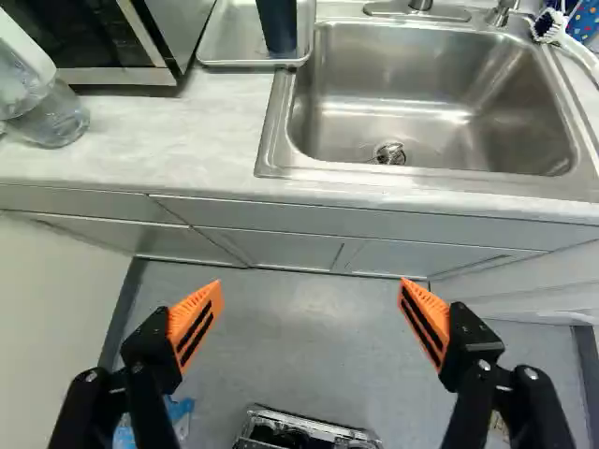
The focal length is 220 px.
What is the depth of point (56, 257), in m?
0.750
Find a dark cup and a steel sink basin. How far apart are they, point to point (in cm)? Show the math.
Dark cup: at (278, 21), depth: about 42.8 cm
Steel sink basin: at (403, 83), depth: about 63.4 cm
Gap in the image plane: about 32.9 cm
Depth gap = 63.4 - 42.8 = 20.6 cm
Total distance = sqrt(gap in the image plane^2 + depth gap^2) = sqrt(32.9^2 + 20.6^2) = 38.8 cm
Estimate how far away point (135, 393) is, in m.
0.093
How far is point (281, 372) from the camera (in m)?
1.026
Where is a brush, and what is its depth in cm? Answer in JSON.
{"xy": [548, 25], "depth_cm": 45.5}
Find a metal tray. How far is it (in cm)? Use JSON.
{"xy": [220, 42], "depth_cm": 48.0}
